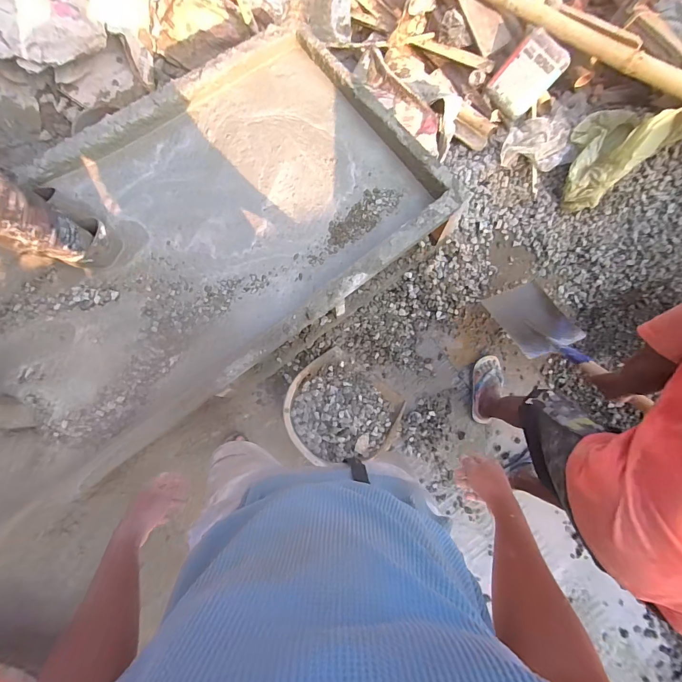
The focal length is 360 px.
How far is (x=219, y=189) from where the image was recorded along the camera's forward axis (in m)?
1.245

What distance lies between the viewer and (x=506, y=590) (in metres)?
0.467

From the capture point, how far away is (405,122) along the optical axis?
1370 millimetres

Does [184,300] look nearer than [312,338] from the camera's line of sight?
Yes

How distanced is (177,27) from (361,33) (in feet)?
2.466

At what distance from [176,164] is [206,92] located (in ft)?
0.877

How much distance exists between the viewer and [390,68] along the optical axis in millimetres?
1455

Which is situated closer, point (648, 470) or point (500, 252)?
point (648, 470)

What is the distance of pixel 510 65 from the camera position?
1.292 m

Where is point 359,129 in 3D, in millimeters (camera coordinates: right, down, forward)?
(66, -741, 1280)

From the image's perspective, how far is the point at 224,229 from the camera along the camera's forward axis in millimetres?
1225

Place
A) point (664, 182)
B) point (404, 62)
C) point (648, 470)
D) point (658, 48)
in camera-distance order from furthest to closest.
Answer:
1. point (404, 62)
2. point (664, 182)
3. point (658, 48)
4. point (648, 470)

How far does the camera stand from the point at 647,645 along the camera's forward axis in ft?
4.203

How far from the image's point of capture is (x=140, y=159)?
1.232 meters

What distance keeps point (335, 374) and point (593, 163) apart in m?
1.206

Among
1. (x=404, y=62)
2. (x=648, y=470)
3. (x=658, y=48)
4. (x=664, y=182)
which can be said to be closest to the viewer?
(x=648, y=470)

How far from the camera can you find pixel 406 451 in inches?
55.29

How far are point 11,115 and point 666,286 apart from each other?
2.522 meters

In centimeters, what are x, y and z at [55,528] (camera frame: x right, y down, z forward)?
(-94.0, 61.8, 120.0)

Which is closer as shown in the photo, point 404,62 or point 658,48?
point 658,48

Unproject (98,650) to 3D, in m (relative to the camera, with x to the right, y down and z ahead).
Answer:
(-0.291, 0.372, 0.439)

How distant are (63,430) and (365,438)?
94.8 centimetres

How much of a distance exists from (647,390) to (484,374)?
66.1cm
